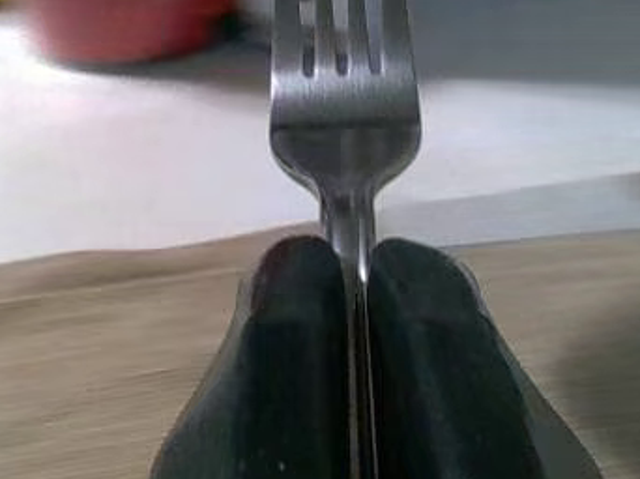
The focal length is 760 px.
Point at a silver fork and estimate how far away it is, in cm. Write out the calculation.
Pixel: (345, 135)
Opposite edges: (271, 82), (413, 70)
Apparent size = sqrt((413 - 271)^2 + (82 - 70)^2) = 143 px
True size: about 2.5 cm
Distance from the camera = focal length * true size / apparent size = 760 * 2.5 / 143 = 13.3 cm
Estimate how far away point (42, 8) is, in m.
0.268
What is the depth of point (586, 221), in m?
0.178
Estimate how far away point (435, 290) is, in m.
0.082
